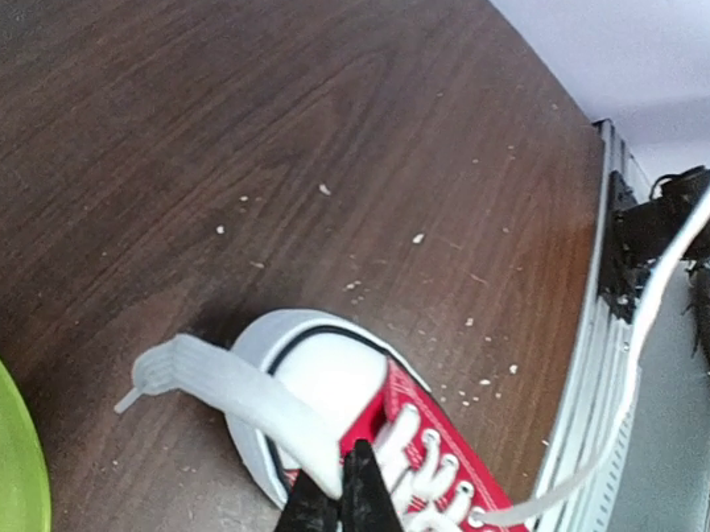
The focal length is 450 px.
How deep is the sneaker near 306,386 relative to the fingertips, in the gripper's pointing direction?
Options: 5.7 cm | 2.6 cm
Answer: 5.7 cm
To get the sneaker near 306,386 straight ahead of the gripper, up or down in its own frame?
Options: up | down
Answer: down
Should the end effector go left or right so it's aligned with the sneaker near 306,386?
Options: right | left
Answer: left
